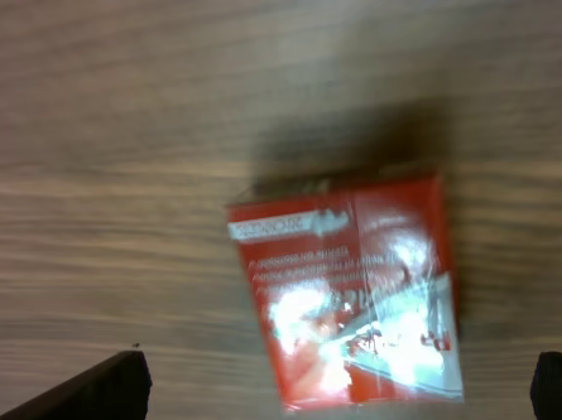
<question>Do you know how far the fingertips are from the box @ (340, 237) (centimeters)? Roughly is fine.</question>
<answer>approx. 5 cm</answer>
